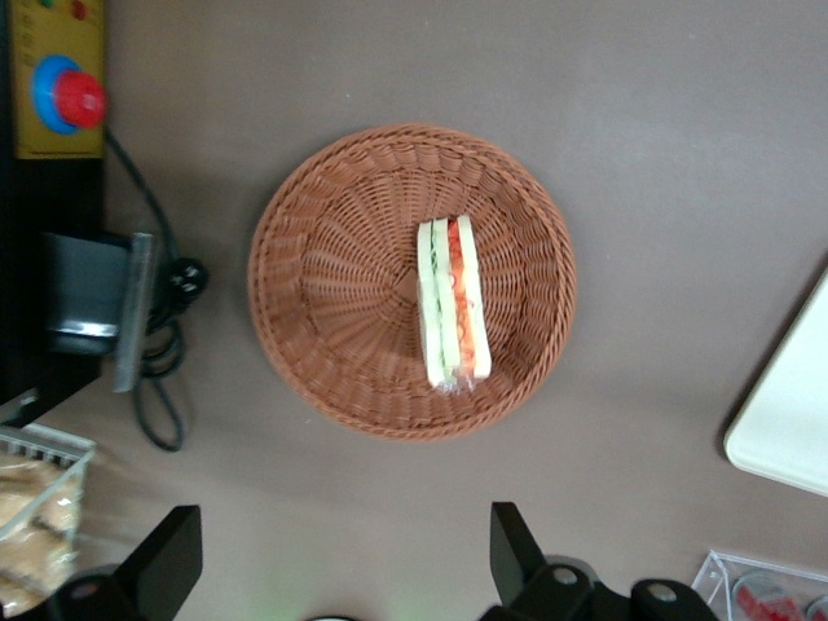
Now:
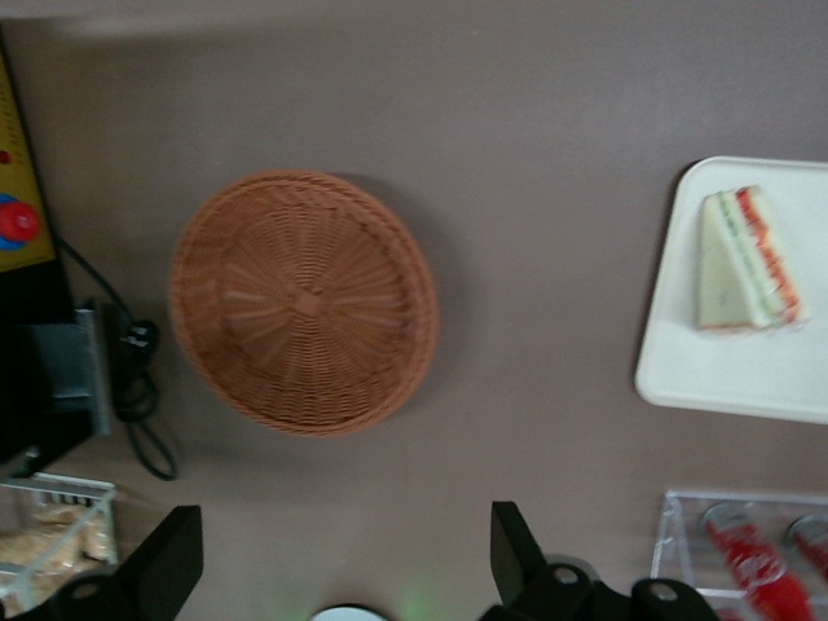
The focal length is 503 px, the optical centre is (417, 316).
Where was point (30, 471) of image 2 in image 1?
[22, 421]
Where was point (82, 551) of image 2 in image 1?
[37, 518]
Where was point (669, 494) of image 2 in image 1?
[714, 555]
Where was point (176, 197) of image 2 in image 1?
[282, 122]
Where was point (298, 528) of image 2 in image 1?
[310, 528]
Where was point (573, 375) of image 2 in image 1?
[663, 422]
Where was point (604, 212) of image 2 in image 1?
[753, 264]
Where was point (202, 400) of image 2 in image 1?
[239, 367]
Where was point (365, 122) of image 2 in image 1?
[539, 98]
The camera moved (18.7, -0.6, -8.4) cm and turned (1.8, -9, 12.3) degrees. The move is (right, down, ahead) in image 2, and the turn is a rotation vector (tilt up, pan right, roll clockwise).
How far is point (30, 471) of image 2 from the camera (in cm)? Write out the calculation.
In image 1: (22, 421)
Lens distortion: small
Without the rotation = (22, 421) rotated by (-1.8, 9, -12.3) degrees = (162, 493)
Shift in x = 162 − 30 = 132 px
Pixels from centre = 162 − 417 = -255 px
Depth = (focal length × move right − pixels from centre × move ahead) ÷ shift = (503 × 18.7 − (-255) × (-8.4)) ÷ 132 = (9406.1 − 2142) ÷ 132 = 7264.1 ÷ 132 = 55.0 cm
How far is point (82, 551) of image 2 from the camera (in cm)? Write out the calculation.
In image 1: (37, 518)
Lens distortion: small
Without the rotation = (37, 518) rotated by (-1.8, 9, -12.3) degrees = (191, 580)
Shift in x = 191 − 82 = 109 px
Pixels from centre = 191 − 417 = -226 px
Depth = (focal length × move right − pixels from centre × move ahead) ÷ shift = (503 × 18.7 − (-226) × (-8.4)) ÷ 109 = (9406.1 − 1898.4) ÷ 109 = 7507.7 ÷ 109 = 68.9 cm
